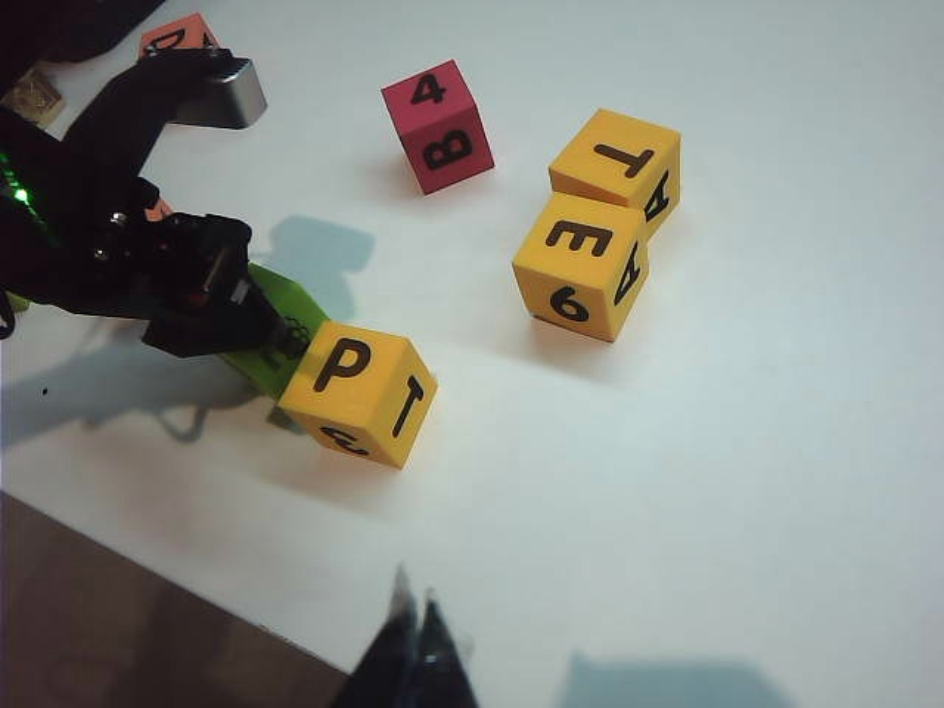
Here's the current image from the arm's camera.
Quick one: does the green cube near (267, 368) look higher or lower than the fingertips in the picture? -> Higher.
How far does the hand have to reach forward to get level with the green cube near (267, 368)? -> 22.1 cm.
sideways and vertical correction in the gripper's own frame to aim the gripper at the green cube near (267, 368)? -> 10.3 cm to the left / 10.3 cm down.
